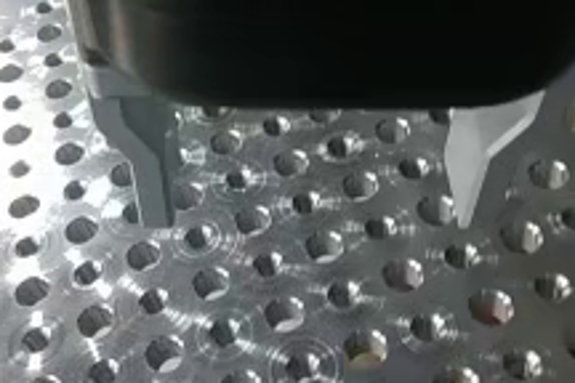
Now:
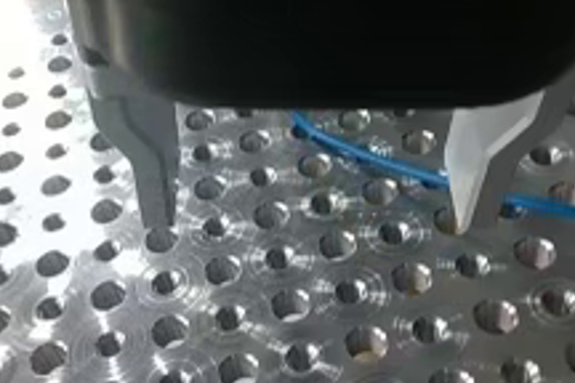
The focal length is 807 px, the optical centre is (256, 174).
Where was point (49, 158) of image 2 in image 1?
[57, 127]
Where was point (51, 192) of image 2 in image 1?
[67, 161]
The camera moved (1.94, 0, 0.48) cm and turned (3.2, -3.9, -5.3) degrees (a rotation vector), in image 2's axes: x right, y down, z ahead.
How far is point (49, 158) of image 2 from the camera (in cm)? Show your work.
In image 1: (57, 127)
Lens distortion: small
Without the rotation = (57, 127) rotated by (-3.2, 3.9, 5.3) degrees = (118, 157)
Shift in x = 118 − 49 = 69 px
Pixels from centre = 118 − 256 = -138 px
Depth = (focal length × move right − pixels from centre × move ahead) ÷ shift = (807 × 1.94 − (-138) × 0.48) ÷ 69 = (1565.58 − (-66.24)) ÷ 69 = 1631.82 ÷ 69 = 23.6 cm
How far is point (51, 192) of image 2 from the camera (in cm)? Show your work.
In image 1: (67, 161)
Lens distortion: small
Without the rotation = (67, 161) rotated by (-3.2, 3.9, 5.3) degrees = (124, 191)
Shift in x = 124 − 51 = 73 px
Pixels from centre = 124 − 256 = -132 px
Depth = (focal length × move right − pixels from centre × move ahead) ÷ shift = (807 × 1.94 − (-132) × 0.48) ÷ 73 = (1565.58 − (-63.36)) ÷ 73 = 1628.94 ÷ 73 = 22.3 cm
